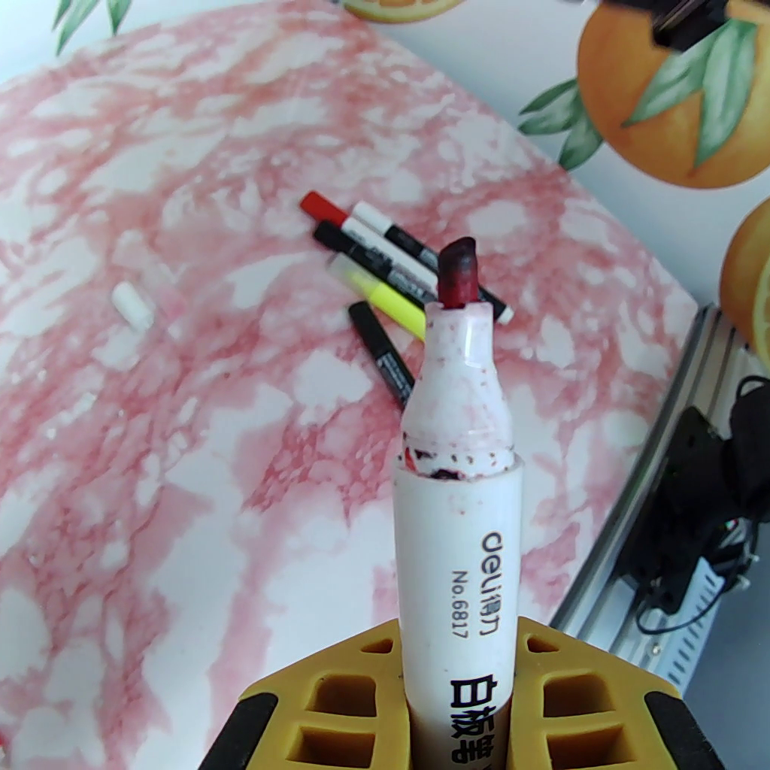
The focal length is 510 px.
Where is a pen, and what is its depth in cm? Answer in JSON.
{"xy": [459, 471], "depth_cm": 5.5}
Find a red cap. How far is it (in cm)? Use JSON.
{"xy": [316, 204], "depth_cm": 34.1}
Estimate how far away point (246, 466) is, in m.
0.252
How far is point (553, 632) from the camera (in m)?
0.081
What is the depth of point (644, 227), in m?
0.586
